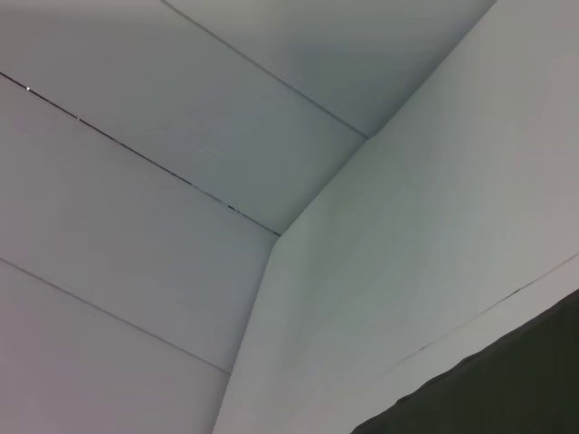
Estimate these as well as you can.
Query: Distance of the point at (105, 261) from the lens (inches)?
Result: That's 41.8 in.
Query: As seen in the photo, which lies farther from the camera: the point at (340, 325) or the point at (385, 321)?
Result: That would be the point at (340, 325).
Query: If I'm looking through this camera, how far away is the point at (361, 114) (inches)?
Result: Depth: 40.6 in.
Query: How far is the point at (361, 114) located from the point at (278, 287) (inches)?
Result: That's roughly 14.7 in.
Query: What is the distance between the camera and the point at (332, 196) (inches)?
Result: The depth is 42.5 in.
